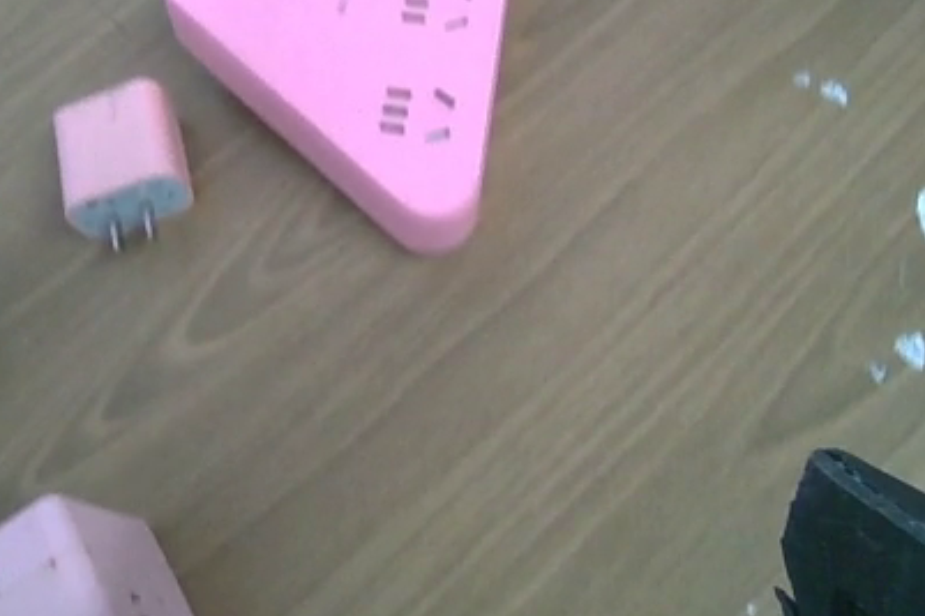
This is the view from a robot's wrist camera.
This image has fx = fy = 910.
Query: If the arm picks up the socket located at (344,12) and sets it down on the plug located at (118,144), is its sideways motion in the image rightward?
A) no
B) yes
Result: A
Query: To measure how far the plug is from the gripper, holding the tape's zero end at the gripper, which way would the tape run as seen from the camera, right or left?
A) left
B) right
Result: A
